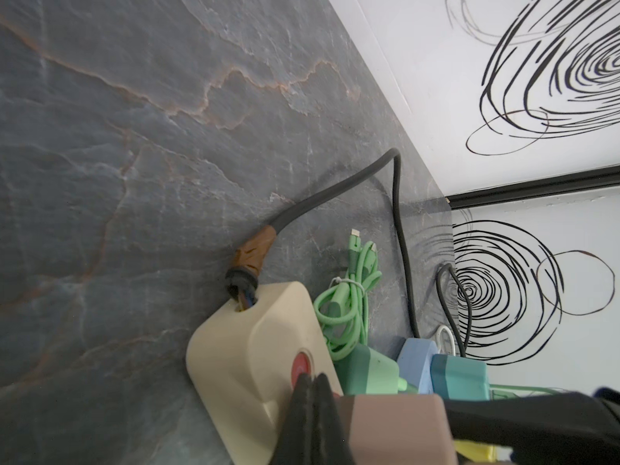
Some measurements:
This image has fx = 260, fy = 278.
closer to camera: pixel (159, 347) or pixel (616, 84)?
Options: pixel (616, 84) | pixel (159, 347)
pixel (159, 347)
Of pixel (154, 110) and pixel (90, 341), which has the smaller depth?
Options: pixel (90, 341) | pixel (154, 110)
pixel (90, 341)
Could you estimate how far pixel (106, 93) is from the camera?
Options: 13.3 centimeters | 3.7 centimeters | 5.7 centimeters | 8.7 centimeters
8.7 centimeters
